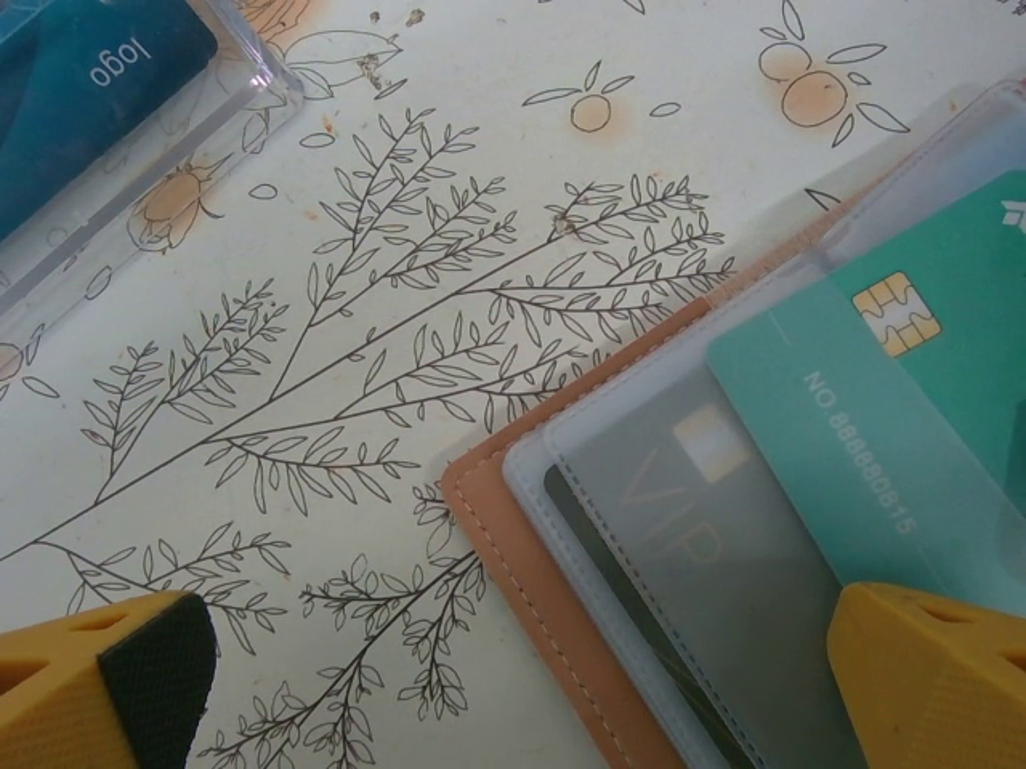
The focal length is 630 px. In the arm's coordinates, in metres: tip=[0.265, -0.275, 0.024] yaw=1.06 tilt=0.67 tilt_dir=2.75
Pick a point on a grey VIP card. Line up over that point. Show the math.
Grey VIP card: at (690, 529)
Spot straight below the gripper: (527, 607)
Gap right in the picture ~ 0.027 m
Gap up in the picture ~ 0.013 m
Picture right, in the arm's axes = (cos(yaw), sin(yaw)) = (cos(1.06), sin(1.06)) = (0.489, 0.872)
Picture up, in the arm's axes = (-sin(yaw), cos(yaw)) = (-0.872, 0.489)
Move = gap right * picture right + gap up * picture up = 0.027 * (0.489, 0.872) + 0.013 * (-0.872, 0.489) = (0.002, 0.030) m
Target = tip + move = (0.265, -0.275) + (0.002, 0.030) = (0.267, -0.245) m
Length of the move = sqrt(0.002**2 + 0.030**2) = 0.030 m
Lined up before moving (within 0.02 m)? 0.030 >= 0.02, so no
